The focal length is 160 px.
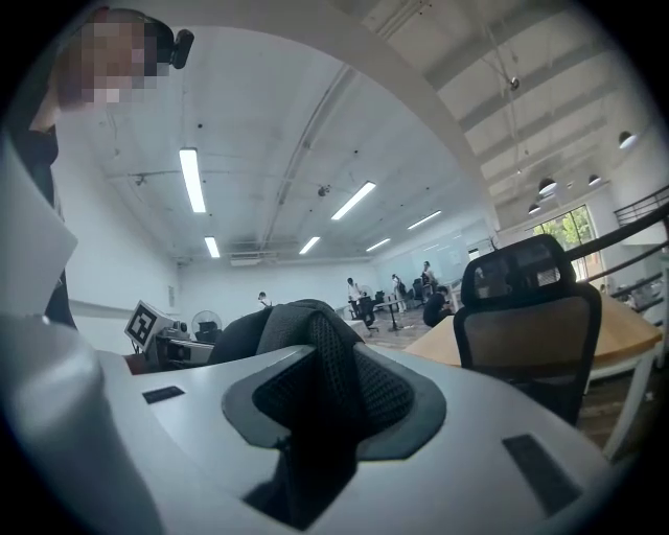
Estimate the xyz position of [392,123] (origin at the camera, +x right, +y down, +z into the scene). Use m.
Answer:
(0.995, -2.487, 2.127)

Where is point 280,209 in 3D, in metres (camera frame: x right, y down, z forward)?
(-1.317, -1.367, 3.592)

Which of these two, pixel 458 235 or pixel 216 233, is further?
pixel 458 235

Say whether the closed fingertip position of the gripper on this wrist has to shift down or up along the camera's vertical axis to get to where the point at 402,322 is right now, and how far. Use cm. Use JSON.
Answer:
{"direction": "down", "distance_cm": 160.6}

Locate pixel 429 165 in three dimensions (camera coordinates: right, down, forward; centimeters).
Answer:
(237.6, -255.8, 329.2)

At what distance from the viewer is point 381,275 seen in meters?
6.629

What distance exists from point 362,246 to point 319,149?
4.960 meters

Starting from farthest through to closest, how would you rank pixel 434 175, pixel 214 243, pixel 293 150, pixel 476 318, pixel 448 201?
pixel 448 201, pixel 434 175, pixel 214 243, pixel 293 150, pixel 476 318

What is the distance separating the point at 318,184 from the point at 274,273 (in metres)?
3.535

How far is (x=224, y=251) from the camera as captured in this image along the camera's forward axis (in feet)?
14.240

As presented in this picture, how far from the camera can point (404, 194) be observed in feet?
14.792

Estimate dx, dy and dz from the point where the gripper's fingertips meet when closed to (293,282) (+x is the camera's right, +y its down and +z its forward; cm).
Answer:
(-155.0, 55.4, 562.2)

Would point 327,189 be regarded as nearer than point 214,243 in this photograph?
Yes

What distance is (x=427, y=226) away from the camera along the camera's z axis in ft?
17.735

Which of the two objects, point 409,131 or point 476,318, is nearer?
point 476,318

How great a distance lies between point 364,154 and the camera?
2783 mm

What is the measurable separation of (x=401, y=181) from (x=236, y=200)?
4.105 m

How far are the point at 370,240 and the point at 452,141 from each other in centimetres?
610.1

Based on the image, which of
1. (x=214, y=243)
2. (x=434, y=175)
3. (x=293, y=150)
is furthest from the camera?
(x=434, y=175)

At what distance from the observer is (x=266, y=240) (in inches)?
189.60

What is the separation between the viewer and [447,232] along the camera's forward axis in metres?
4.873

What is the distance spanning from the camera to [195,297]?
3879mm

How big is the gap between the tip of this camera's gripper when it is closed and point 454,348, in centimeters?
92.8

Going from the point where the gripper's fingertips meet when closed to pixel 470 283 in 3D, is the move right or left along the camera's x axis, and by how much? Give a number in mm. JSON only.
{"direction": "right", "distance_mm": 459}

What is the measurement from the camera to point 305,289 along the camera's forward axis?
5.888 meters

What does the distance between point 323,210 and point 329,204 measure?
316 mm

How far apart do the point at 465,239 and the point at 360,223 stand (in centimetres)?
382.0
